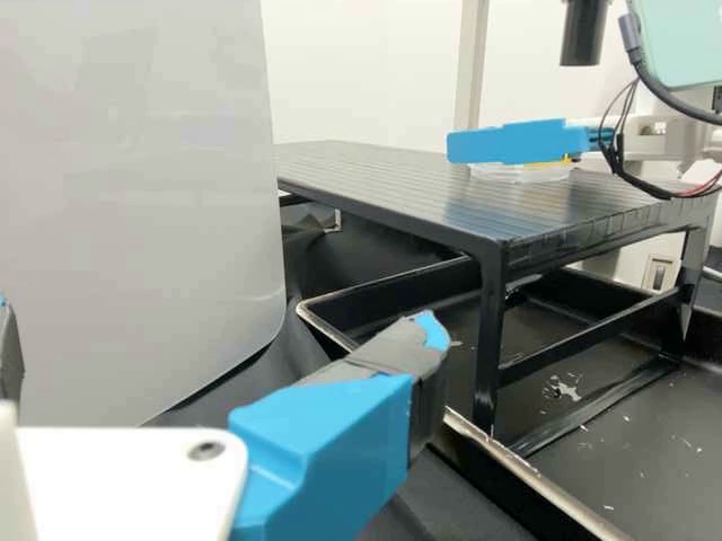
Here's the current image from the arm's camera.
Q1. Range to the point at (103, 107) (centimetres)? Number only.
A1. 28.8

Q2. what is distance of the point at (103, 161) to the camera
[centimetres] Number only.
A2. 29.4

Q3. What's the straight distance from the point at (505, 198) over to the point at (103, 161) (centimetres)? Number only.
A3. 25.7

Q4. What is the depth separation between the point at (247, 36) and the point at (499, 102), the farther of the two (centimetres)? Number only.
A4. 59.9

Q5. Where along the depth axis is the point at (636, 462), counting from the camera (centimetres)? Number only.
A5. 32.0

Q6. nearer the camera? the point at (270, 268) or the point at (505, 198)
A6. point at (505, 198)

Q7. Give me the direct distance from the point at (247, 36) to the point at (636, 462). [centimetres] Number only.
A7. 38.4

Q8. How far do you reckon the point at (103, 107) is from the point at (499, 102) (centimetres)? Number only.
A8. 82.0

